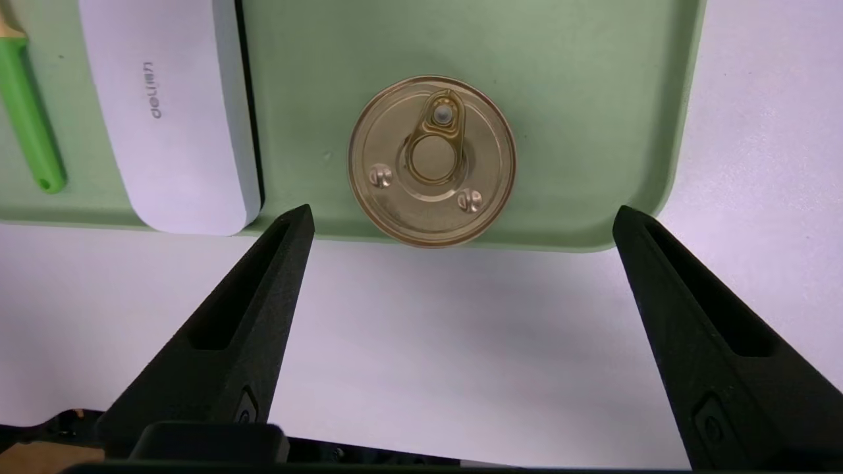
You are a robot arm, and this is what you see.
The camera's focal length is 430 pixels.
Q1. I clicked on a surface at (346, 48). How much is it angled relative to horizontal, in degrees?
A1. approximately 1 deg

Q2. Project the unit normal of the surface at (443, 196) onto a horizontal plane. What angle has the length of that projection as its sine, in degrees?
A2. approximately 13 deg

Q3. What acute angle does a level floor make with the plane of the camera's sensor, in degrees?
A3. approximately 21 deg

